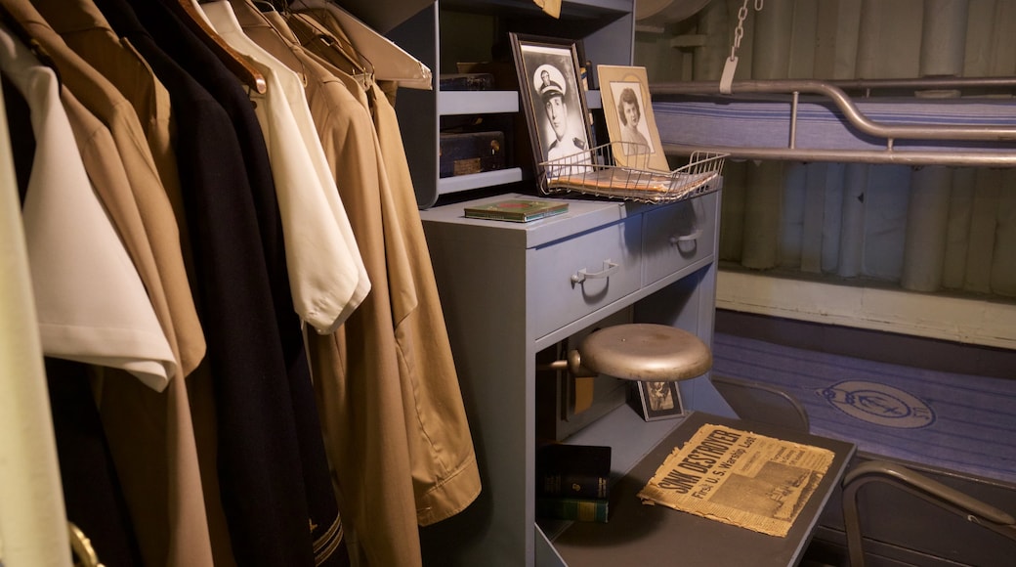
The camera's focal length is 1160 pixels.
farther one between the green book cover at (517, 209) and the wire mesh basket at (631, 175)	the wire mesh basket
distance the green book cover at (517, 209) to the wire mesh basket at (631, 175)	0.41 m
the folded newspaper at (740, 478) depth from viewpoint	2.47 m
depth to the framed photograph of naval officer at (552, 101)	2.44 m
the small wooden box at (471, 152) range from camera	2.30 m
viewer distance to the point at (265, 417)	1.63 m
